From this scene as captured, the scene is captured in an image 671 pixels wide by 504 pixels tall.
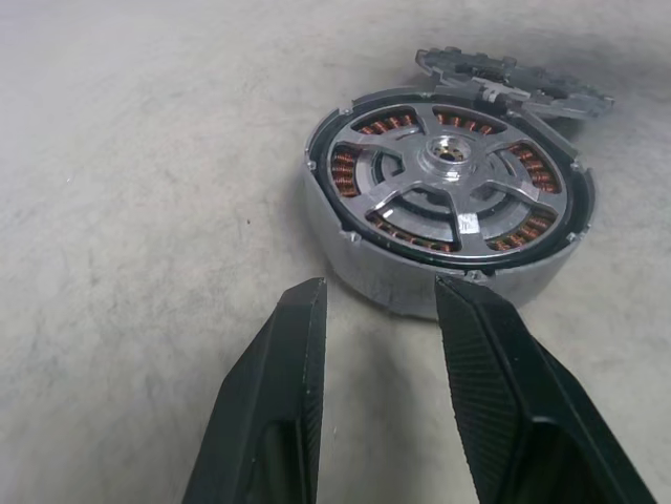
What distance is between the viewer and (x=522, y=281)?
0.374 ft

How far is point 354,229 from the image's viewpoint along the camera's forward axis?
4.73 inches

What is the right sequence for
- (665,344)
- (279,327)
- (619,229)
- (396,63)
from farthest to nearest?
(396,63)
(619,229)
(665,344)
(279,327)

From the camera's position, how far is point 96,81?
8.73 inches

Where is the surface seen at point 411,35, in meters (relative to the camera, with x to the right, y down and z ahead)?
(0.047, -0.133, 0.250)

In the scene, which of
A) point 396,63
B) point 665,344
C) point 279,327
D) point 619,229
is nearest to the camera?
point 279,327

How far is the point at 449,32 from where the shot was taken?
252mm

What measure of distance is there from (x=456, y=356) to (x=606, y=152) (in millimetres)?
136

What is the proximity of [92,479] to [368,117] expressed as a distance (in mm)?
135

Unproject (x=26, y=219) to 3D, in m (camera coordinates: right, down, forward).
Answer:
(-0.115, -0.013, 0.153)

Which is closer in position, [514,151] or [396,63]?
[514,151]

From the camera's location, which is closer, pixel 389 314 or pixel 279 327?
pixel 279 327

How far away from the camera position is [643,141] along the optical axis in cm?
18.2

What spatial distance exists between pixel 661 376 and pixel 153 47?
28.8cm

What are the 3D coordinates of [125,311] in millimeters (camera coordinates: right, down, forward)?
(-64, 18, 126)

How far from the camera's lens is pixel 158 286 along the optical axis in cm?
13.2

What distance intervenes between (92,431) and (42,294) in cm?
5.3

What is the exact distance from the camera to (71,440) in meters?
0.10

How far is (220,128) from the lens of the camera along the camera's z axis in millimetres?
187

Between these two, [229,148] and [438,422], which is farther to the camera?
[229,148]

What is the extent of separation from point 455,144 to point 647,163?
9.7cm

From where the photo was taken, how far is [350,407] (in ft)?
0.35

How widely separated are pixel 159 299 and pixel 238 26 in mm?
209
